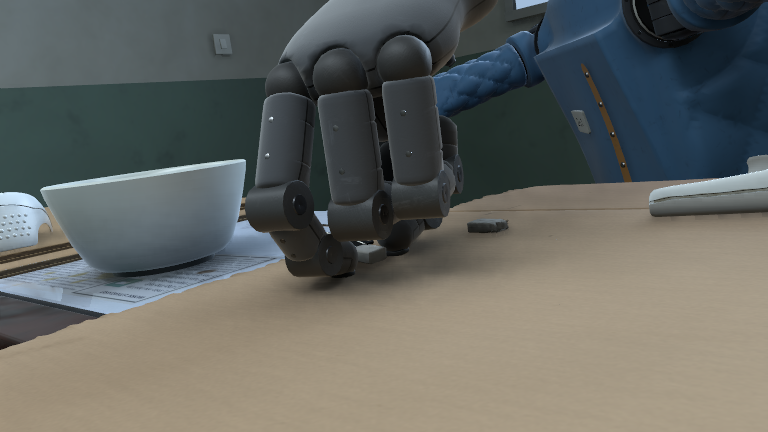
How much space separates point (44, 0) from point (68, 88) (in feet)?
1.02

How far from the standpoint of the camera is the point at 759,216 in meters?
0.26

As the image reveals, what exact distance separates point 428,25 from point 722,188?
148mm

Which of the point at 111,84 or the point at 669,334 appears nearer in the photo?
the point at 669,334

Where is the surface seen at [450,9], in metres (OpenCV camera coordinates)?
(0.024, -0.074, 0.227)

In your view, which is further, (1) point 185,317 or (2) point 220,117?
(2) point 220,117

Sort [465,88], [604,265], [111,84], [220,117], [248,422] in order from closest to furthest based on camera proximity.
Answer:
[248,422] < [604,265] < [465,88] < [111,84] < [220,117]

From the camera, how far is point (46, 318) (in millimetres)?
278

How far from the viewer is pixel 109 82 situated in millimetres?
2415

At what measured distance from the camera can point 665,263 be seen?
207mm

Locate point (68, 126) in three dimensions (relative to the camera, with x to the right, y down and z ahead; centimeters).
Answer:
(-114.2, -32.4, 230.0)

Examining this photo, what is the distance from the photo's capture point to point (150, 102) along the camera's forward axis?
253.5 centimetres

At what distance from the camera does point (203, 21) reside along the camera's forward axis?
271.9cm

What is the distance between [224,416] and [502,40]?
10.178 ft

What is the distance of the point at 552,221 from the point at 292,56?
0.499 feet

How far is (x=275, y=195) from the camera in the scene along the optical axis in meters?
0.21

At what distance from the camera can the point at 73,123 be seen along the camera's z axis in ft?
7.59

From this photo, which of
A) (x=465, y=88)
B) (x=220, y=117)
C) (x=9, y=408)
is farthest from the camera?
(x=220, y=117)

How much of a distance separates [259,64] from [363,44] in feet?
9.37

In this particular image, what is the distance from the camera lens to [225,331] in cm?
19.7

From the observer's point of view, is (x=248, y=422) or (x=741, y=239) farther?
(x=741, y=239)

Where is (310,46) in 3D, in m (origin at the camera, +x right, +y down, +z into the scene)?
(-0.026, -0.059, 0.222)

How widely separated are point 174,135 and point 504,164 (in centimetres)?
156.6
